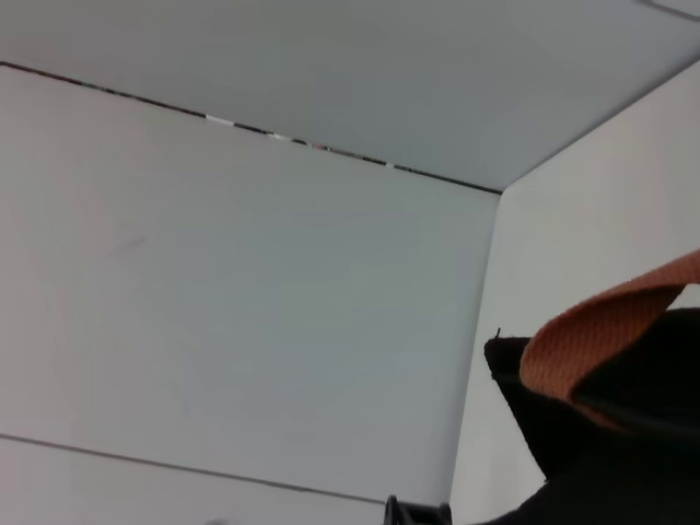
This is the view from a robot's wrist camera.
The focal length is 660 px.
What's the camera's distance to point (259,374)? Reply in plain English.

Point (259,374) appears at a camera distance of 79.2 cm.

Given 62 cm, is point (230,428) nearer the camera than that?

No

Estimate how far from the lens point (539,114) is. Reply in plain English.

The distance between the camera and point (539,114) comes out to 63.7 cm.

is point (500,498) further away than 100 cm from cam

No

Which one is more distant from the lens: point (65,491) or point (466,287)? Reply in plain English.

Comparing point (65,491) with point (466,287), the object at greater depth is point (466,287).

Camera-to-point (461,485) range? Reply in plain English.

In camera coordinates, point (461,485) has a depth of 76.2 cm.

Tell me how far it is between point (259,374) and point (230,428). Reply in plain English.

The 3D distance between point (259,374) and point (230,428) comes to 6.9 cm.

